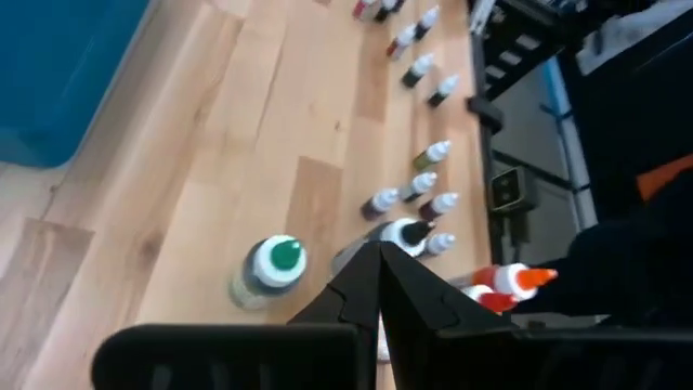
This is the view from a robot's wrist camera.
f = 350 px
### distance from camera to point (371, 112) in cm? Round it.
about 40 centimetres

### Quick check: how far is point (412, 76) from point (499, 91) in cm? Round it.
about 46 centimetres

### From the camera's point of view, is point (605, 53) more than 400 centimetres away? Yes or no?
no

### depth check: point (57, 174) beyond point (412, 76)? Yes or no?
no

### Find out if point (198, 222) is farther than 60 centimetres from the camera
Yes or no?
no

